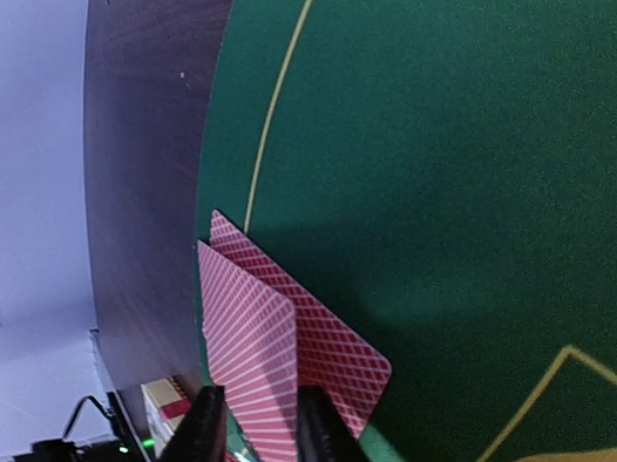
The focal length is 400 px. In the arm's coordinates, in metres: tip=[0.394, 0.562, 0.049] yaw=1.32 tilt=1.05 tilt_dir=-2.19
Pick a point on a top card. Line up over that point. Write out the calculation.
Top card: at (255, 347)
Where the gripper would land: (284, 396)
Offset right in the image ≈ -0.019 m
Offset up in the image ≈ 0.006 m
Image right, in the arm's axes = (cos(yaw), sin(yaw)) = (cos(1.32), sin(1.32)) = (0.248, 0.969)
Image up, in the arm's axes = (-sin(yaw), cos(yaw)) = (-0.969, 0.248)
Move = offset right × image right + offset up × image up = -0.019 × (0.248, 0.969) + 0.006 × (-0.969, 0.248) = (-0.011, -0.017) m
Goal = tip + move = (0.394, 0.562) + (-0.011, -0.017) = (0.383, 0.545) m
Distance to move = √((-0.011)² + (-0.017)²) = 0.02025 m
Lined up before moving (within 0.02 m)? 0.02025 ≥ 0.02, so no
